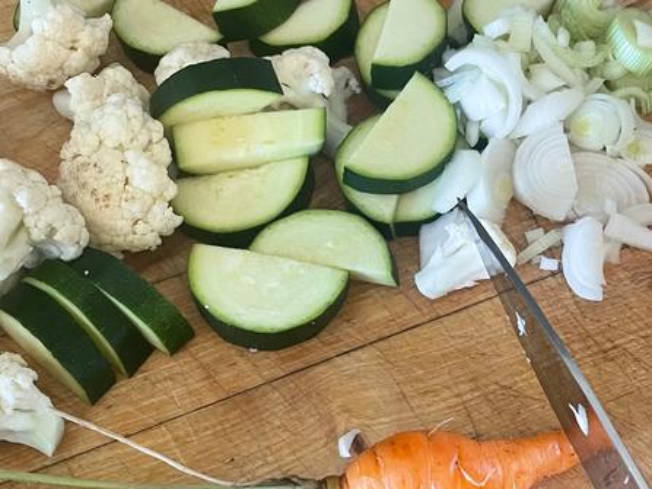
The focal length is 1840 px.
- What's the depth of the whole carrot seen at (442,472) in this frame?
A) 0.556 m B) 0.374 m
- A)
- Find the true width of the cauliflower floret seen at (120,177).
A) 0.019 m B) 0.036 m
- B)
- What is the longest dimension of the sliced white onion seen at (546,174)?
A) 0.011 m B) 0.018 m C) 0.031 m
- C)
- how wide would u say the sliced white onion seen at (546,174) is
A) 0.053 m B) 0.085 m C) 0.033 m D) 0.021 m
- D)
